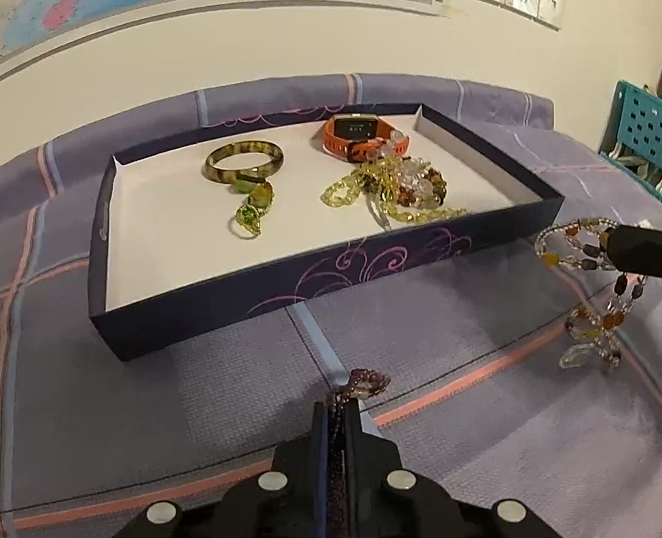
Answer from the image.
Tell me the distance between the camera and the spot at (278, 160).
approximately 0.262m
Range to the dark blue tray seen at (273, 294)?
approximately 0.159m
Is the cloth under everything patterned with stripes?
Yes, it has stripes.
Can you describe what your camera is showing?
A shallow dark box with a white inside holds a bangle, beaded jewellery and an orange-strapped watch on a checked cloth, while two grippers hold more beaded pieces nearby.
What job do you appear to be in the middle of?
Sorting jewellery with a box.
